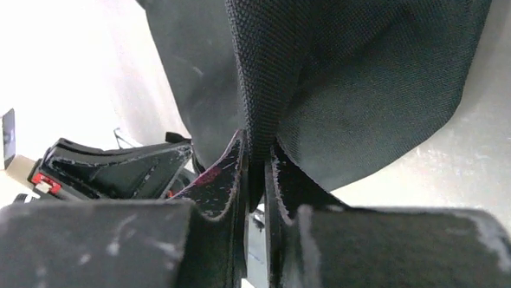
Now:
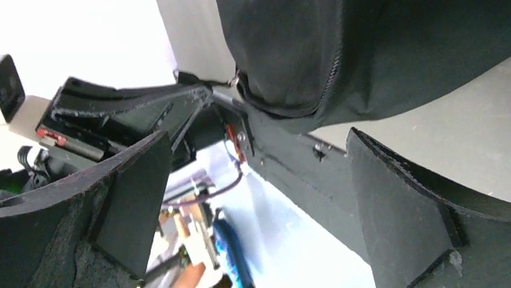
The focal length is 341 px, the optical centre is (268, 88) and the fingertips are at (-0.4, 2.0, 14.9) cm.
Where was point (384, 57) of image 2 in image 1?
[310, 138]
